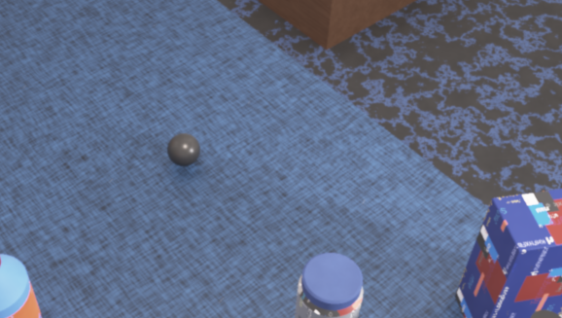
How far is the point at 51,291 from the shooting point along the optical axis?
0.811 m

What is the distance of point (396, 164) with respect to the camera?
0.955 metres

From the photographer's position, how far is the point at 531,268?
27.65 inches

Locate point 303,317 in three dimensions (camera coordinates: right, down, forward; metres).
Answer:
(0.021, 0.148, 0.737)

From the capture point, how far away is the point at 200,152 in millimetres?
953

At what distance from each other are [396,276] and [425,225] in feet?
0.266

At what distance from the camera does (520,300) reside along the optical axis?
2.433ft

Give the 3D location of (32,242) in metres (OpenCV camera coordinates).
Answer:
(-0.273, 0.092, 0.851)

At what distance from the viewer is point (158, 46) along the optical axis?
108.4 cm

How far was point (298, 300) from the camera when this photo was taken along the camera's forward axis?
2.410ft

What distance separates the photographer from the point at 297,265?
85.0 cm

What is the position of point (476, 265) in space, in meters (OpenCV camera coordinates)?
(0.188, 0.102, 0.767)

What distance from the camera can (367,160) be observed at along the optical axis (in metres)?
0.957
